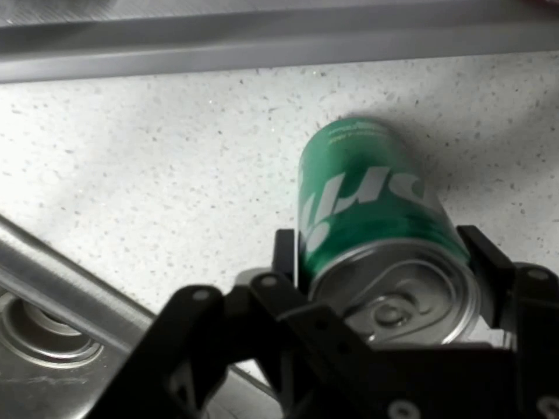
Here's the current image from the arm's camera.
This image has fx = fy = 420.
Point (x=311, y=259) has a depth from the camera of 136mm.
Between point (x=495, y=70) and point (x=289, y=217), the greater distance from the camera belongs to point (x=289, y=217).
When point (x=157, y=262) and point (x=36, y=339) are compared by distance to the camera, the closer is point (x=157, y=262).
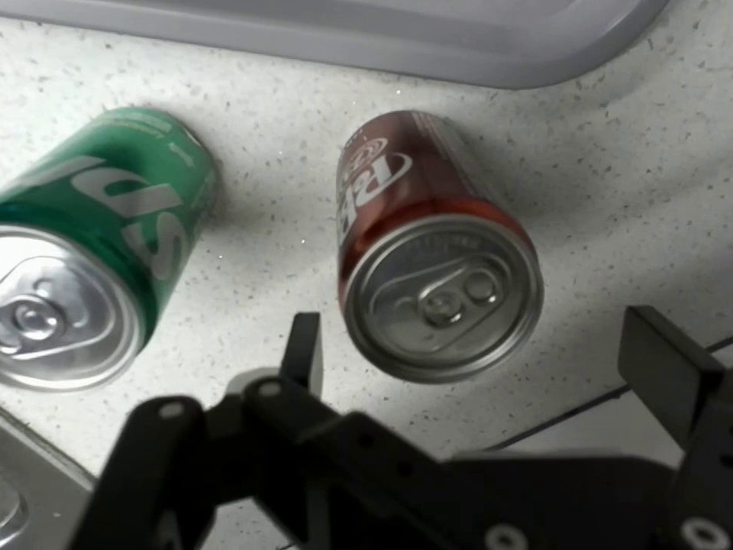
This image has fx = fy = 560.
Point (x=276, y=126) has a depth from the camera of 227mm.
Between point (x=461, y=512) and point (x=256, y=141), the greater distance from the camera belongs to point (x=256, y=141).
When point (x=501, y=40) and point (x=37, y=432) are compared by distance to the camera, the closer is point (x=501, y=40).
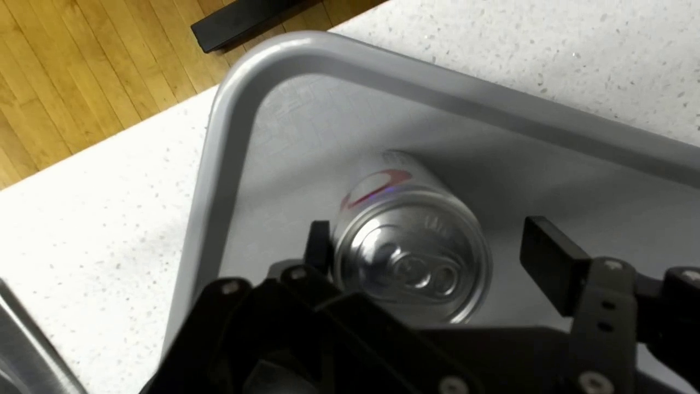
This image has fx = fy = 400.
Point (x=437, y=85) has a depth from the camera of 208mm.
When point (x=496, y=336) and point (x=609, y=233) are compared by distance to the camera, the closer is point (x=496, y=336).
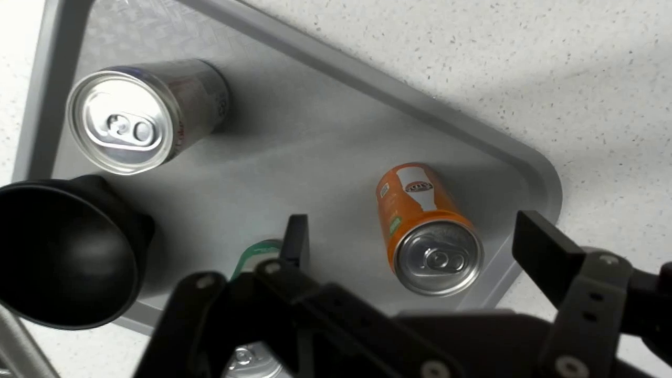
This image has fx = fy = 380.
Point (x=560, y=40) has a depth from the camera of 284mm.
